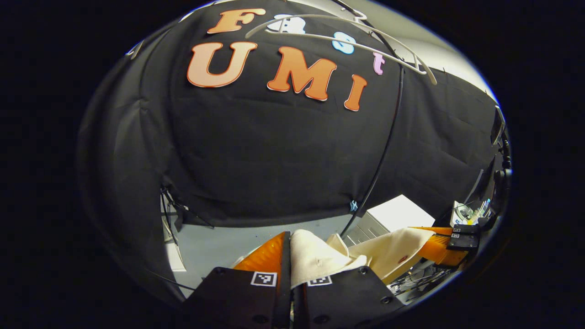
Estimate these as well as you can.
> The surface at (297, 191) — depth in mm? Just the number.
1031
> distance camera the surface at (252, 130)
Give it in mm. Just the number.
730
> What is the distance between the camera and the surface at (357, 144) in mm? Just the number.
963
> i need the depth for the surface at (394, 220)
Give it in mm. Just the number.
574
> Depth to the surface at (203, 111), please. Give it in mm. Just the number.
592
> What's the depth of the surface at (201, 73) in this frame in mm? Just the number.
471
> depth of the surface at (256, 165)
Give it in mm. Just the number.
842
